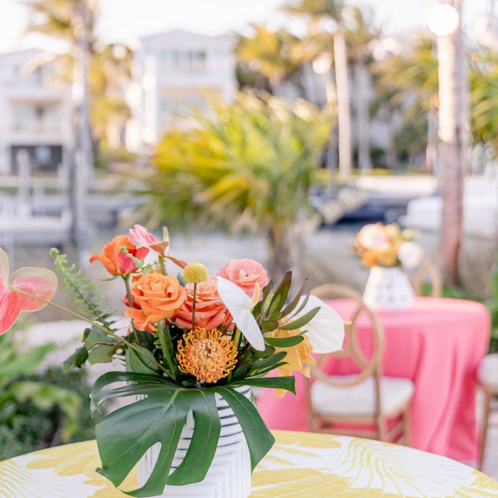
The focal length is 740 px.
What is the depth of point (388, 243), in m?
3.871
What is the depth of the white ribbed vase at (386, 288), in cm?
375.6
